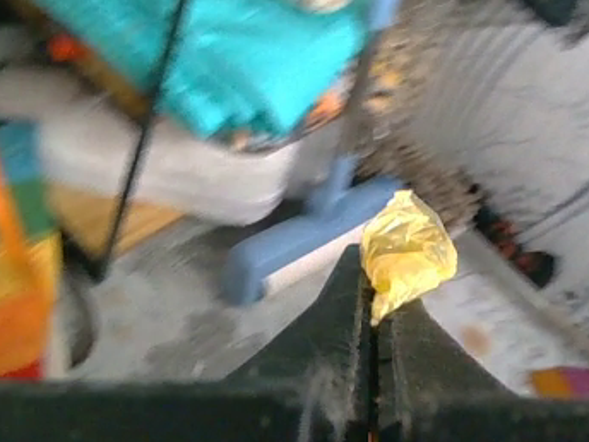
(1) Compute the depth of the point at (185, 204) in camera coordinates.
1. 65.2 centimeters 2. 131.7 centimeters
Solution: 1
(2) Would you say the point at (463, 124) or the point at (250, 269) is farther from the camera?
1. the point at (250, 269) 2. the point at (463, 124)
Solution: 2
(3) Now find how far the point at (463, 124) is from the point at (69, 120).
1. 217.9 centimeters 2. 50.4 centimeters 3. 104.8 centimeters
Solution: 2
